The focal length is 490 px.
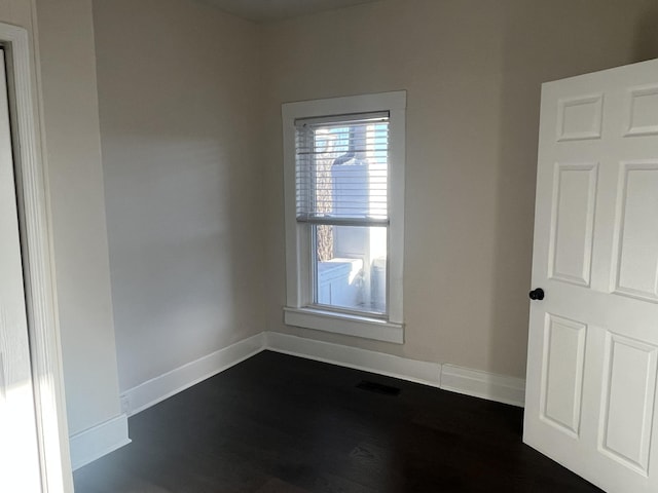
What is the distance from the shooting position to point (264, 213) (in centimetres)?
412

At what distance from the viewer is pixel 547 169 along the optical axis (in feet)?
8.25

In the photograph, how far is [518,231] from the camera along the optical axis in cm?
309

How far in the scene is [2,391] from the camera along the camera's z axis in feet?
6.28

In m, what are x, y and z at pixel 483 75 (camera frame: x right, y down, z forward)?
(0.97, -1.07, 3.09)

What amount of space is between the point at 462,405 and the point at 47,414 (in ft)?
7.78

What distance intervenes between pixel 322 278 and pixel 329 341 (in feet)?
1.69

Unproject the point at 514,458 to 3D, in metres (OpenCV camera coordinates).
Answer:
(0.98, 1.13, 2.61)

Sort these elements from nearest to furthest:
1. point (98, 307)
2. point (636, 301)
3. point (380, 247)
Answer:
point (636, 301), point (98, 307), point (380, 247)

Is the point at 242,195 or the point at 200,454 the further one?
the point at 242,195

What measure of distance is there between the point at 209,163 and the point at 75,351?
159 cm

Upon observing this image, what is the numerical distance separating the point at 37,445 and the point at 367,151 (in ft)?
8.65

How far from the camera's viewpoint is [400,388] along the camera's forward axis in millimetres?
3457

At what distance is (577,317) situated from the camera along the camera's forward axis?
2.43 m

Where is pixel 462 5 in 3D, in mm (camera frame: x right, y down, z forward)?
(841, -1523, 3107)

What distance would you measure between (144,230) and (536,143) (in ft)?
8.13

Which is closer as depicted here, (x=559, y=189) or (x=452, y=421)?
(x=559, y=189)

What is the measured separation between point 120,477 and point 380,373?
1.90 meters

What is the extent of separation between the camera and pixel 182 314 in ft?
11.3

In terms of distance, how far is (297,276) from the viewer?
4023 millimetres

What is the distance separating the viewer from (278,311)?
418 centimetres

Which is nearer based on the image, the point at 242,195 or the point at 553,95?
the point at 553,95

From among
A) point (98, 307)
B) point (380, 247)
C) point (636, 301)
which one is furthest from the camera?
point (380, 247)
